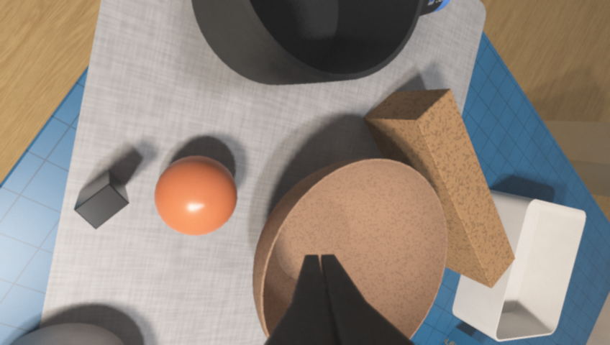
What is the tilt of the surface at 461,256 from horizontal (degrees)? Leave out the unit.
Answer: 90
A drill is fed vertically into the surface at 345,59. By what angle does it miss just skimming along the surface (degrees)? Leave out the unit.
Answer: 2
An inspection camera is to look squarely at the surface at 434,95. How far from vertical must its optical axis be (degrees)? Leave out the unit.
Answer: 90
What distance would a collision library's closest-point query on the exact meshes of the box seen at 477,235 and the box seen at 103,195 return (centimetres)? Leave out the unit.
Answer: 24.2
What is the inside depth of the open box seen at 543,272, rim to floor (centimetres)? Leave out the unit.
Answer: 6.4
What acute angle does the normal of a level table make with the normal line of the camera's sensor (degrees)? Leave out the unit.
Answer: 30
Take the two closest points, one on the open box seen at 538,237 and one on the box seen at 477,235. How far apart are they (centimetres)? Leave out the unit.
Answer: 2.2
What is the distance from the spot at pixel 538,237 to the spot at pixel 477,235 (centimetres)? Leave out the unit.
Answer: 28.3
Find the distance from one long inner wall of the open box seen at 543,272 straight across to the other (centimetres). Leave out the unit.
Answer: 16.2
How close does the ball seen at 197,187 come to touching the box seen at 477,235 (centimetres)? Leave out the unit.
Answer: 16.4
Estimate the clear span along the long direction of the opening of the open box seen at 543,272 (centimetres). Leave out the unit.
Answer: 19.1
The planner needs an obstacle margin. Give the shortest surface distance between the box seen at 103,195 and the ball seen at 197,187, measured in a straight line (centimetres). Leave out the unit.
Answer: 1.8
